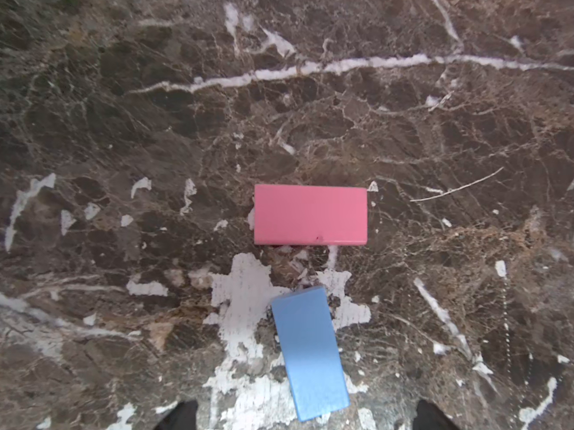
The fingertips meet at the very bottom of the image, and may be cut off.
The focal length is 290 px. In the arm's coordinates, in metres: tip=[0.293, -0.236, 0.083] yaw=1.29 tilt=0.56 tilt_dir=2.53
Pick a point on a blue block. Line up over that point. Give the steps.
Blue block: pixel (299, 310)
Going straight down, the gripper lands at: (285, 367)
Gap right in the image ~ 0.007 m
Gap up in the image ~ 0.027 m
Image right, in the arm's axes = (cos(yaw), sin(yaw)) = (cos(1.29), sin(1.29)) = (0.277, 0.961)
Image up, in the arm's axes = (-sin(yaw), cos(yaw)) = (-0.961, 0.277)
Move = gap right * image right + gap up * image up = 0.007 * (0.277, 0.961) + 0.027 * (-0.961, 0.277) = (-0.024, 0.014) m
New position = tip + move = (0.293, -0.236) + (-0.024, 0.014) = (0.269, -0.222) m
Distance to move = sqrt((-0.024)**2 + 0.014**2) = 0.028 m
Lined up before moving (within 0.02 m)? 0.028 >= 0.02, so no
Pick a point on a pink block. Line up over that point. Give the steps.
Pink block: pixel (302, 215)
Going straight down, the gripper lands at: (285, 367)
Gap right in the image ~ 0.008 m
Gap up in the image ~ 0.073 m
Image right, in the arm's axes = (cos(yaw), sin(yaw)) = (cos(1.29), sin(1.29)) = (0.277, 0.961)
Image up, in the arm's axes = (-sin(yaw), cos(yaw)) = (-0.961, 0.277)
Move = gap right * image right + gap up * image up = 0.008 * (0.277, 0.961) + 0.073 * (-0.961, 0.277) = (-0.068, 0.028) m
New position = tip + move = (0.293, -0.236) + (-0.068, 0.028) = (0.225, -0.208) m
Distance to move = sqrt((-0.068)**2 + 0.028**2) = 0.074 m
Lined up before moving (within 0.02 m)? 0.074 >= 0.02, so no
